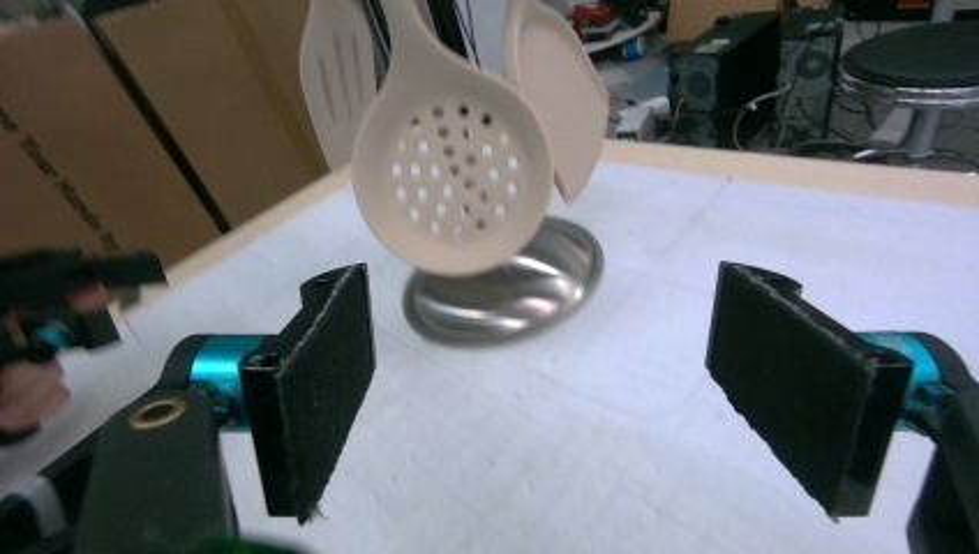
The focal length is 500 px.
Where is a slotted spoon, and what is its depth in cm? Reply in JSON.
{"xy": [451, 167], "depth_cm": 26.4}
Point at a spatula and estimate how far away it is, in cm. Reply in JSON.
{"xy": [548, 68], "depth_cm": 28.2}
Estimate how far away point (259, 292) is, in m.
0.445
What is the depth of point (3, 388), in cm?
29.4
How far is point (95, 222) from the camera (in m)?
1.623
